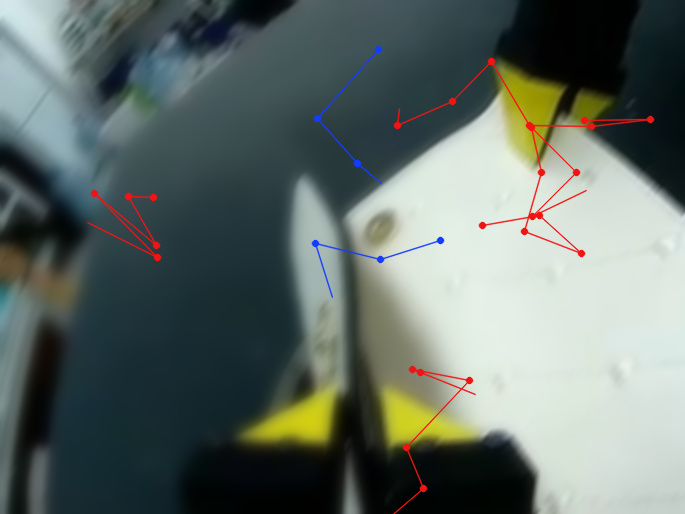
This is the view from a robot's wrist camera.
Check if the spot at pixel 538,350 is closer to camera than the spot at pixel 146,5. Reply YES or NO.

YES.

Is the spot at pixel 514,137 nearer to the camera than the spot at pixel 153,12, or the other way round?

spot at pixel 514,137

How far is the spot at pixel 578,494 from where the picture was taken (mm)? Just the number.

115

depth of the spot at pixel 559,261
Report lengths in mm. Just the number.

163

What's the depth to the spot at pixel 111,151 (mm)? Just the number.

4064

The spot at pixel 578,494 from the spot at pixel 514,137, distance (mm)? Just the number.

141

